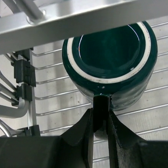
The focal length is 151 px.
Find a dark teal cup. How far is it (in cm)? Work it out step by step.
Location: (110, 66)
Endpoints: (71, 79), (156, 59)
Size in pixels = sqrt((156 - 71)^2 + (79 - 59)^2) = 87 px
Real size ≈ 7.4 cm
Distance from the camera = focal length * real size / size in pixels = 151 * 7.4 / 87 = 12.8 cm
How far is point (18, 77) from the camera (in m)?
0.181
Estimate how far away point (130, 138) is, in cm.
7.5
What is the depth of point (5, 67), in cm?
29.6
